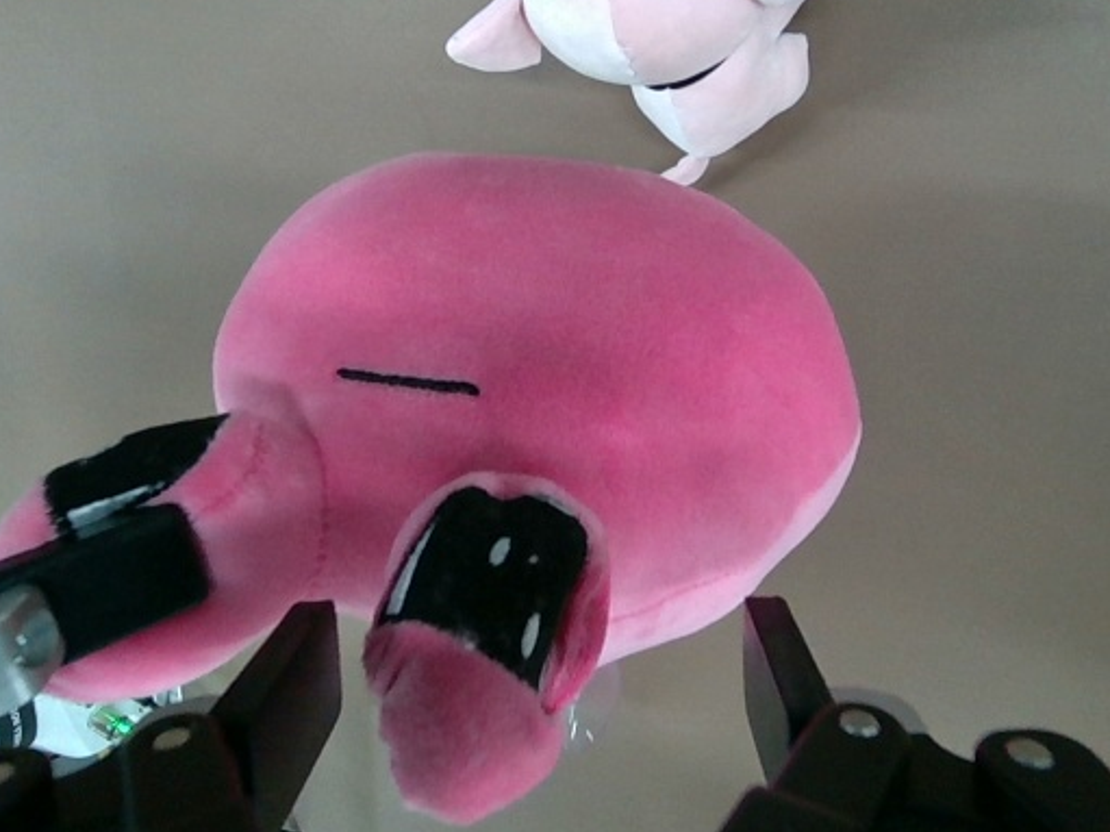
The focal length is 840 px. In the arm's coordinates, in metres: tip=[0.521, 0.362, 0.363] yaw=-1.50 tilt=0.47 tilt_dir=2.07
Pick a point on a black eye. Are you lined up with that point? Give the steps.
Black eye: pixel (541, 628)
Going straight down, the gripper lands at: (540, 624)
Offset right in the picture ≈ 0.000 m
Offset up in the picture ≈ -0.001 m
Picture right, in the arm's axes = (cos(yaw), sin(yaw)) = (cos(-1.50), sin(-1.50)) = (0.071, -0.997)
Picture up, in the arm's axes = (-sin(yaw), cos(yaw)) = (0.997, 0.071)
Move = offset right · picture right + offset up · picture up = 0.000 · (0.071, -0.997) + (-0.001) · (0.997, 0.071) = (-0.001, 0.000) m
Goal = tip + move = (0.521, 0.362) + (-0.001, 0.000) = (0.520, 0.362) m
Length of the move = √((-0.001)² + 0.000²) = 0.001 m
Lined up (within 0.02 m)? 0.001 < 0.02, so yes
